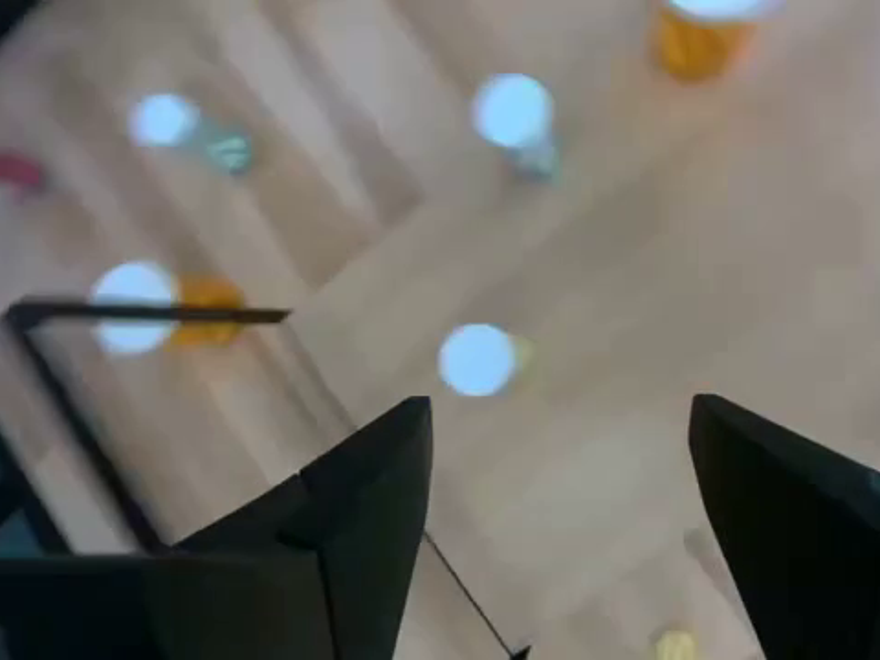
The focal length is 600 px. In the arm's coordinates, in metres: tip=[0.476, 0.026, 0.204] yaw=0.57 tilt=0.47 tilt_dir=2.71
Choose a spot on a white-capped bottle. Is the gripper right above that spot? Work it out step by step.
White-capped bottle: at (477, 360)
Where the gripper would land: (640, 379)
Offset right in the picture ≈ -0.052 m
Offset up in the picture ≈ 0.010 m
Picture right, in the arm's axes = (cos(yaw), sin(yaw)) = (cos(0.57), sin(0.57)) = (0.842, 0.540)
Picture up, in the arm's axes = (-sin(yaw), cos(yaw)) = (-0.540, 0.842)
Move = offset right * picture right + offset up * picture up = -0.052 * (0.842, 0.540) + 0.010 * (-0.540, 0.842) = (-0.049, -0.020) m
Goal = tip + move = (0.476, 0.026) + (-0.049, -0.020) = (0.427, 0.006) m
Distance to move = sqrt((-0.049)^2 + (-0.020)^2) = 0.053 m
Lined up (within 0.02 m)? 0.053 >= 0.02, so no
